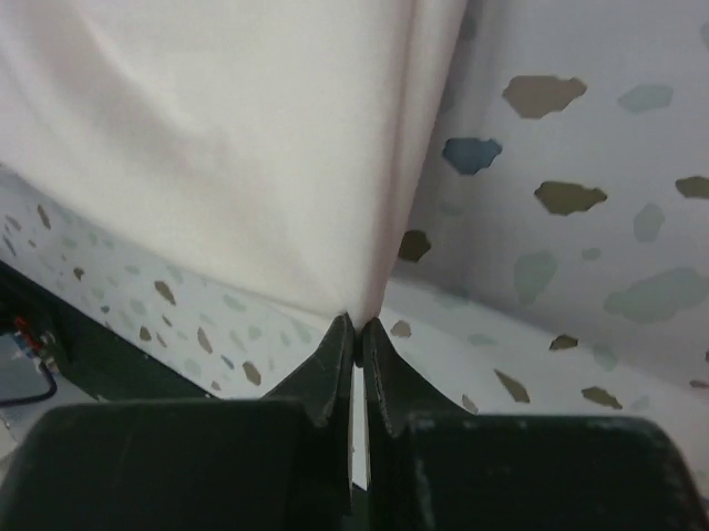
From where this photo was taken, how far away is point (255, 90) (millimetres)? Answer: about 144mm
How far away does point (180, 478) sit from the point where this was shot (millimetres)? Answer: about 30mm
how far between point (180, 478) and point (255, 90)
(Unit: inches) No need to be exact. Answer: about 5in
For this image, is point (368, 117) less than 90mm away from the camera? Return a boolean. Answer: false
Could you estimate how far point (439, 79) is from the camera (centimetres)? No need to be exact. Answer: about 12cm
